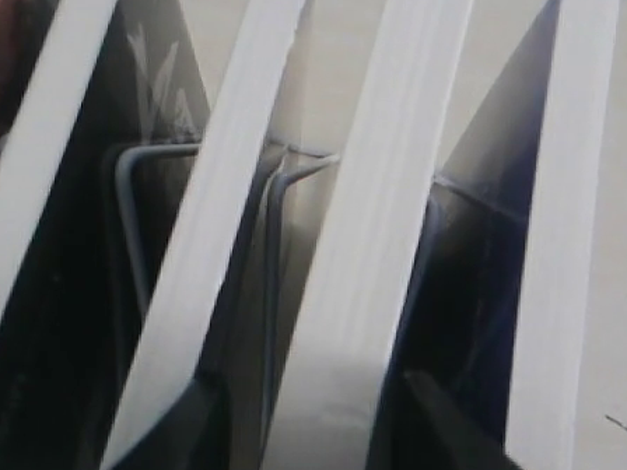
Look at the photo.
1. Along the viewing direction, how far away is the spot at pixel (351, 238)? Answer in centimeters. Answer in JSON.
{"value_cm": 12.2}
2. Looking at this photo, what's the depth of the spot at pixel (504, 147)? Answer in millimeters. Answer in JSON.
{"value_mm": 159}
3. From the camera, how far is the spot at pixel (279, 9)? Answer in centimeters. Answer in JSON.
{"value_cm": 14.4}
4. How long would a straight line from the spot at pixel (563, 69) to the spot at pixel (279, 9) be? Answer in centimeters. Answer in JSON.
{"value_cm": 5.9}
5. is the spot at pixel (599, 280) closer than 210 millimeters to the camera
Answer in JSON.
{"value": false}
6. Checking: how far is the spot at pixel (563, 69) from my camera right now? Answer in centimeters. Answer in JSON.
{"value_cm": 13.7}
